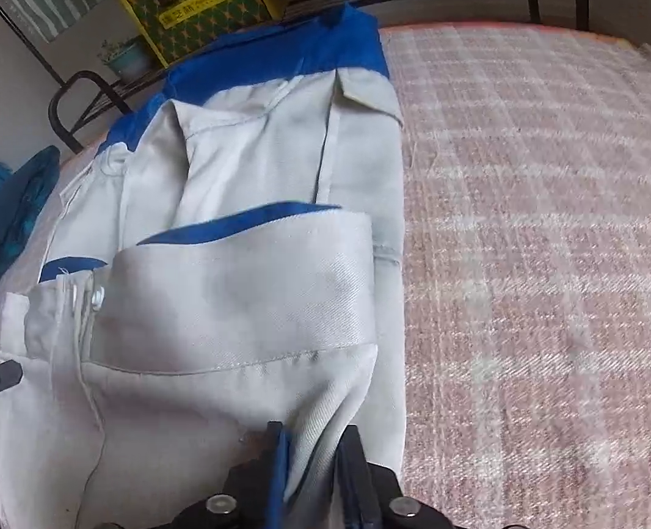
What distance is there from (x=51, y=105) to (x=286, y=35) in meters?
0.952

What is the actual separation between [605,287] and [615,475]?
3.56 inches

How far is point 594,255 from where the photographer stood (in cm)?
16.1

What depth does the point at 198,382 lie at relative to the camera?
13.0cm

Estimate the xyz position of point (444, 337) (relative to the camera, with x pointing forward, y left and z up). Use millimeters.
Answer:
(162, -54, -32)

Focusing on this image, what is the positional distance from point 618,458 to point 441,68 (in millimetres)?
314

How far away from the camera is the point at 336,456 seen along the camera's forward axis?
104 mm

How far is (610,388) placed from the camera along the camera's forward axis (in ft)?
0.409

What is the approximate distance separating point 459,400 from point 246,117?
0.732ft

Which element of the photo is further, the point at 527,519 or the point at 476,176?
the point at 476,176

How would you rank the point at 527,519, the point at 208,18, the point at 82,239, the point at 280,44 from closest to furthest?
the point at 527,519 < the point at 82,239 < the point at 280,44 < the point at 208,18

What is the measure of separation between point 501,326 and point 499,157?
0.117 metres

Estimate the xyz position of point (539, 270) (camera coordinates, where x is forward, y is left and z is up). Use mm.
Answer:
(166, -106, 1)

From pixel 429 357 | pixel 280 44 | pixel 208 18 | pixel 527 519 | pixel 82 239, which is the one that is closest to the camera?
pixel 527 519

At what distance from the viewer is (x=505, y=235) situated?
0.183 m

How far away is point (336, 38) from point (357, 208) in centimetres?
22.1

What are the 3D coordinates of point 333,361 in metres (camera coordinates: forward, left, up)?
(0.121, -0.003, -0.032)

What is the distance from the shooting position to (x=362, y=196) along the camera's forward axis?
20.0cm

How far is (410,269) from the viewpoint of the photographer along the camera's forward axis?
187 mm

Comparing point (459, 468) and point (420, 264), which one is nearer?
point (459, 468)

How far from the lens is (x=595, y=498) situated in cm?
10.1

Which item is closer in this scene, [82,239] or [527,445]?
[527,445]

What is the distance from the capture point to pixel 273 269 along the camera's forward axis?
0.133m
